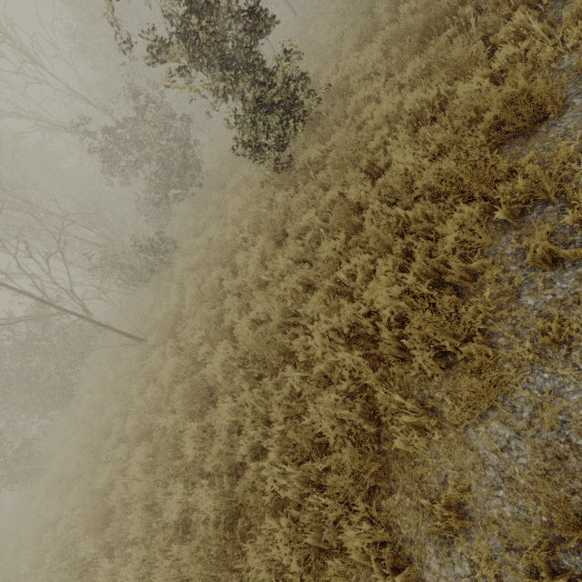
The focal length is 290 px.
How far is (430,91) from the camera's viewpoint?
4.77m

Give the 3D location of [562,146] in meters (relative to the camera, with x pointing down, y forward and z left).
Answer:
(-1.46, 2.95, -2.75)

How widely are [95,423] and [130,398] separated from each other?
2.29m

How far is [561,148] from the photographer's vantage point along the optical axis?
2672 mm

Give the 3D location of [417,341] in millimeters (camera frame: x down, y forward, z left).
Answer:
(535, 3086, -1345)

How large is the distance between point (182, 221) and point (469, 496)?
1747 centimetres

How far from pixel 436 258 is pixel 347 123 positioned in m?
5.08

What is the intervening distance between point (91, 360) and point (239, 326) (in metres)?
16.6

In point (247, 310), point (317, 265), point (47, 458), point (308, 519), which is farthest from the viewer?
point (47, 458)

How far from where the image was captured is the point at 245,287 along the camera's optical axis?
6918 millimetres

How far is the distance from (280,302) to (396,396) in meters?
2.81

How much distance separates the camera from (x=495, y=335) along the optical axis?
2.76 meters

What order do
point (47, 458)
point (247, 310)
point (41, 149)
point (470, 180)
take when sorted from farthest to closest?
point (41, 149) → point (47, 458) → point (247, 310) → point (470, 180)

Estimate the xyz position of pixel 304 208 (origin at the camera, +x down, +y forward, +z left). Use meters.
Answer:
(-1.71, 6.05, -0.27)

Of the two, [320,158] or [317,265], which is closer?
[317,265]

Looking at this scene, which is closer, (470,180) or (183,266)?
(470,180)

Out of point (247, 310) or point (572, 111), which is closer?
point (572, 111)

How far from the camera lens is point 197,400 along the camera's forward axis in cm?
581

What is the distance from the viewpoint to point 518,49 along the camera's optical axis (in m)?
3.84

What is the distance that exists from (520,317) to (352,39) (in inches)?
377

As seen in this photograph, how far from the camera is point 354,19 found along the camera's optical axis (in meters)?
10.1

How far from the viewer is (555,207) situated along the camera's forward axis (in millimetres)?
2869

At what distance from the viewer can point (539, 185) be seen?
9.43ft
